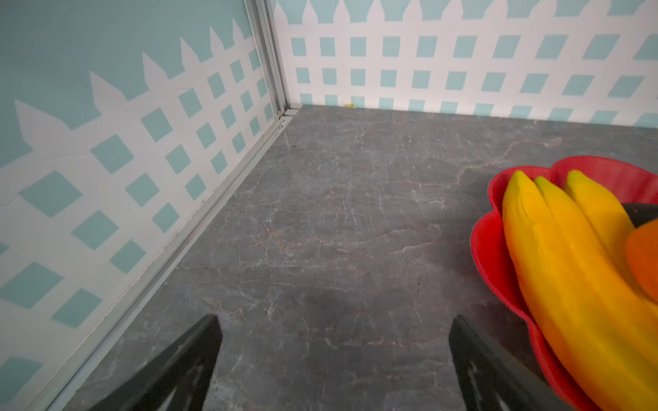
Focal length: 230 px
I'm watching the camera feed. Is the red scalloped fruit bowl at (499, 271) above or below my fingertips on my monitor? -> Above
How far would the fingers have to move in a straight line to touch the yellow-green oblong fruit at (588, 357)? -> About 6.4 in
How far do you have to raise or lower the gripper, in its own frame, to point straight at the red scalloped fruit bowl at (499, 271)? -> Down: 1.8 in
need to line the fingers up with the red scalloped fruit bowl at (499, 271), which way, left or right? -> Right
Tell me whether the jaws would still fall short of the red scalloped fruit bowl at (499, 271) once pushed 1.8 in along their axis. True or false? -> True
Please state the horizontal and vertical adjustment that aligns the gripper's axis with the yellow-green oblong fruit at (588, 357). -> Right: 6.0 in / down: 2.0 in
